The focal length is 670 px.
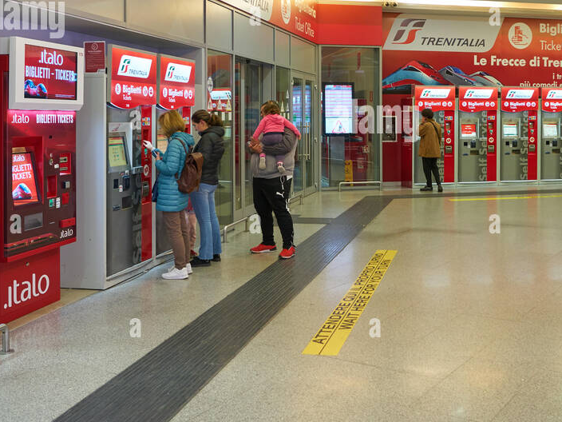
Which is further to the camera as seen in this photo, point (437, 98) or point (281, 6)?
point (437, 98)

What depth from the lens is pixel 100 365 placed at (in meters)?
4.10

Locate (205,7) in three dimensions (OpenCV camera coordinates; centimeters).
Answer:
(-83, -226, 749)

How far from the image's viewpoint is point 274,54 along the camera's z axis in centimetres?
1010

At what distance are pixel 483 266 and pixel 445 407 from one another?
3.21 meters

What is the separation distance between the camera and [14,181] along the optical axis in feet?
15.8

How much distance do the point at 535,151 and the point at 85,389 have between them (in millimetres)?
11778

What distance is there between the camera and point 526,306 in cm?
488

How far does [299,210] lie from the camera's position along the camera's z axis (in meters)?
10.4

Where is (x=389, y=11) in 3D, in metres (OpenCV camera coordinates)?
(2.26, -4.17, 13.62)

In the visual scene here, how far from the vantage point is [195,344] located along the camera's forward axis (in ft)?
14.4

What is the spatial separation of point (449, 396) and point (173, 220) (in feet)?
11.1

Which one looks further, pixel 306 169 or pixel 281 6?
pixel 306 169

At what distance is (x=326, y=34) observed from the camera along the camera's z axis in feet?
42.4

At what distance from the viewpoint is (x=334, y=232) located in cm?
838

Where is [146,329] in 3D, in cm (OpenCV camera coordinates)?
(-88, 78, 474)

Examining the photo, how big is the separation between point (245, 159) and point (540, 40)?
334 inches

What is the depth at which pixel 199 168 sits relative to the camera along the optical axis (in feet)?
20.2

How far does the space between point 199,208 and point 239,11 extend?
3190mm

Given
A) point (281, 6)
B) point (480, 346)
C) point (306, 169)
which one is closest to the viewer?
point (480, 346)

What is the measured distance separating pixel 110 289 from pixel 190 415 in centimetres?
273

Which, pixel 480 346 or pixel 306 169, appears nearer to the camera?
pixel 480 346

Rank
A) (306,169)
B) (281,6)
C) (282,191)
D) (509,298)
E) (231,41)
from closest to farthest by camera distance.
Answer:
(509,298), (282,191), (231,41), (281,6), (306,169)
